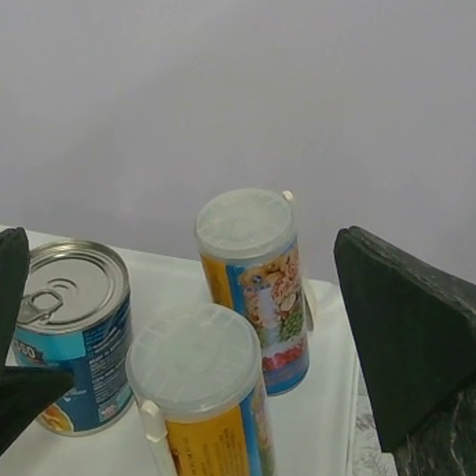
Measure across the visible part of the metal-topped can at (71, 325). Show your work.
Real size ≈ 13.2 cm
Edge pixels: (70, 241), (73, 433)
Size in the image = sqrt((73 - 70)^2 + (433 - 241)^2) = 192 px
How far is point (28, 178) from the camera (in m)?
0.71
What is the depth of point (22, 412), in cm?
31.7
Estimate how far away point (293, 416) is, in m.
0.37
